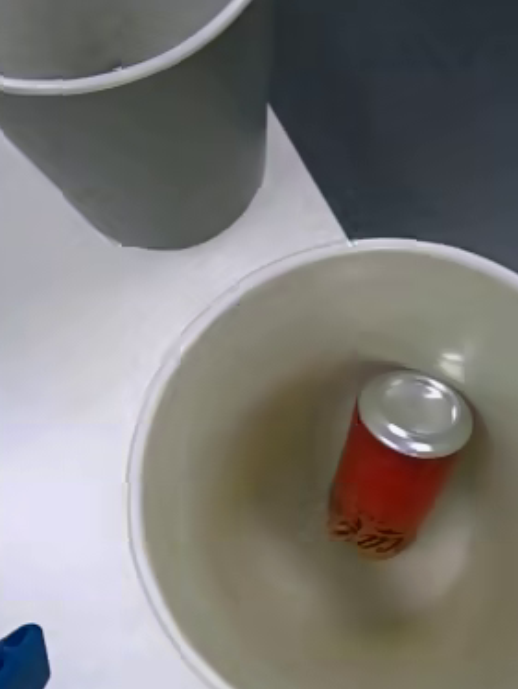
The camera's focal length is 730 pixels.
> What depth does the camera see the spot at (255,137) at?
(a) 0.826 m
(b) 0.501 m
(b)
> Estimate the distance that separates the spot at (225,374) and the spot at (295,225).
(a) 0.266 m
(b) 0.145 m
(c) 0.079 m
(d) 0.489 m
(a)
> For this image, determine the depth of the spot at (295,225).
(a) 1.049 m
(b) 0.580 m
(b)
